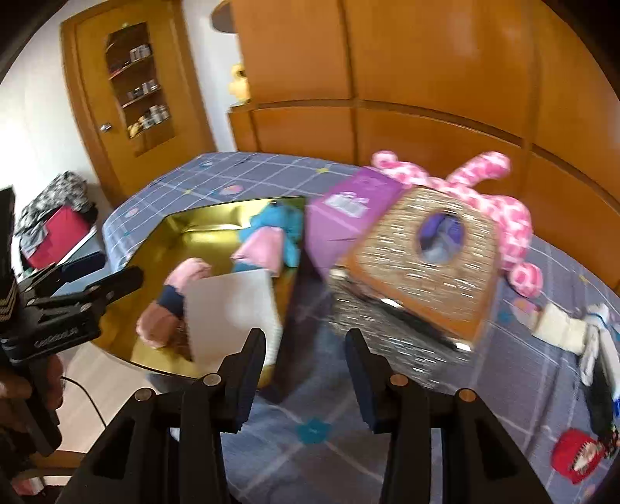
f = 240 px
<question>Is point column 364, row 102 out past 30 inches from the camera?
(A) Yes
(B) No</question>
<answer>(B) No</answer>
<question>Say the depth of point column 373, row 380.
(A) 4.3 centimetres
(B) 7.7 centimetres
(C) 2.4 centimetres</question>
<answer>(B) 7.7 centimetres</answer>
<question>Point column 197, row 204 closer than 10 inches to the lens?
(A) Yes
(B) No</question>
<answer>(B) No</answer>
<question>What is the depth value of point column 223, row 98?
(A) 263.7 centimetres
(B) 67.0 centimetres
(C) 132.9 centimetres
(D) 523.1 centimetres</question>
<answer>(C) 132.9 centimetres</answer>
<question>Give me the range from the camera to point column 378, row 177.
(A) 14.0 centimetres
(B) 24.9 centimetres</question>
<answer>(B) 24.9 centimetres</answer>
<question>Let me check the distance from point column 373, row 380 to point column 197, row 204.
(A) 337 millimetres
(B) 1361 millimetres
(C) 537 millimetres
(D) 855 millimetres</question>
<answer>(C) 537 millimetres</answer>
